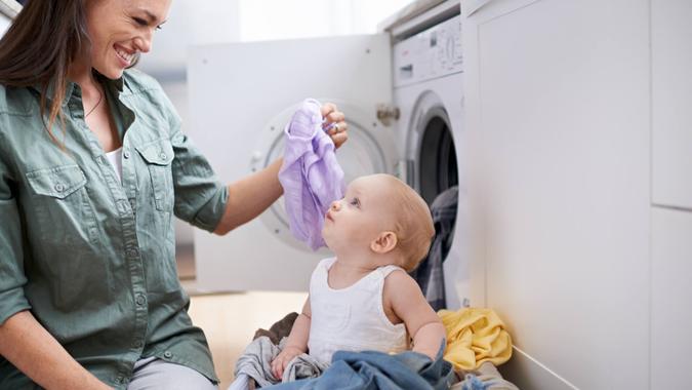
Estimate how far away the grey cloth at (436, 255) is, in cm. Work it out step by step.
Edges: (452, 186), (436, 310)
Actual size ≈ 32.4 cm
Size in the image = √((452 - 436)² + (310 - 186)²) = 125 px
Focal length ≈ 740 px
Distance from the camera = focal length · actual size / size in the image = 740 · 32.4 / 125 = 191.8 cm
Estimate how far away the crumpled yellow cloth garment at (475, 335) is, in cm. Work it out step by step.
Edges: (445, 339), (512, 339)
Actual size ≈ 12.9 cm
Size in the image = 512 - 445 = 67 px
Distance from the camera = focal length · actual size / size in the image = 740 · 12.9 / 67 = 142.5 cm
